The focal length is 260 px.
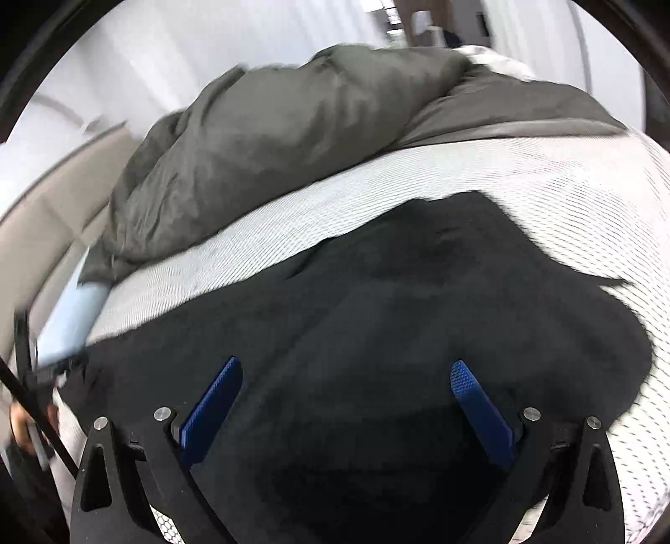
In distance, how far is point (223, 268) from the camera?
1.314 ft

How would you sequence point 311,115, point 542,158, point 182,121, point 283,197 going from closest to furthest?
point 542,158 → point 311,115 → point 283,197 → point 182,121

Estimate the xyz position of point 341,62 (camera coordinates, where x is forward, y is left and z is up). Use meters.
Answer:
(0.383, 0.010, 0.454)

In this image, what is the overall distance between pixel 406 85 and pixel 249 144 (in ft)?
1.087

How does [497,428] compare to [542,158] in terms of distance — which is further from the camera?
[542,158]

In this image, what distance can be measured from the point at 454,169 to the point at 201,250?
527mm

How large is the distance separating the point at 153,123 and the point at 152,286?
63.54 inches

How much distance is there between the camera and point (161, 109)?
1.120 meters

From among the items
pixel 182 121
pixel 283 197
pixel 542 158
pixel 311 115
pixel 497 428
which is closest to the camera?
pixel 497 428

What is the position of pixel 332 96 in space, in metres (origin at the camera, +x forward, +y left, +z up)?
(0.382, 0.024, 0.345)

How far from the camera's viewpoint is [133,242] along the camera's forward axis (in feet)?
1.779

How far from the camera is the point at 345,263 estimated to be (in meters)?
0.237

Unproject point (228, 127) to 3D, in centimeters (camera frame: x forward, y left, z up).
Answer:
(40.8, 23.5, 31.2)

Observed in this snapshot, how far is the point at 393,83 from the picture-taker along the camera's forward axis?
0.384 m

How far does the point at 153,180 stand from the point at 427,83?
2.464ft

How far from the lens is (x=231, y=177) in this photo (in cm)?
44.8

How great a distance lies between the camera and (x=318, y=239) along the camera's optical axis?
1.116ft

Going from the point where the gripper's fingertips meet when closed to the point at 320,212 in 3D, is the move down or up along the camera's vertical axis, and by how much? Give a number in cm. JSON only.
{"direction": "up", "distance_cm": 14.7}

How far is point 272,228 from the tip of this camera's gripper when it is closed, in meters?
0.341

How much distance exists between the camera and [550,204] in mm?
223

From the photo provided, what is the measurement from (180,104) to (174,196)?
1380 mm

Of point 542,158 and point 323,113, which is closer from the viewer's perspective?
point 542,158

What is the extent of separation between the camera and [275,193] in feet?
1.604

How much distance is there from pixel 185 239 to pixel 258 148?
29.2 cm

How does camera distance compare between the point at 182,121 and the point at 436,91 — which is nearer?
the point at 436,91

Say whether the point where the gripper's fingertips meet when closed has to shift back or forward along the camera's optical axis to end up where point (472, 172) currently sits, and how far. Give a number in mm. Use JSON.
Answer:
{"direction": "forward", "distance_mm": 192}

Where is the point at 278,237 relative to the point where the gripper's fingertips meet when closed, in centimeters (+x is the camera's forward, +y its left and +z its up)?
(25.7, 10.6, 10.7)
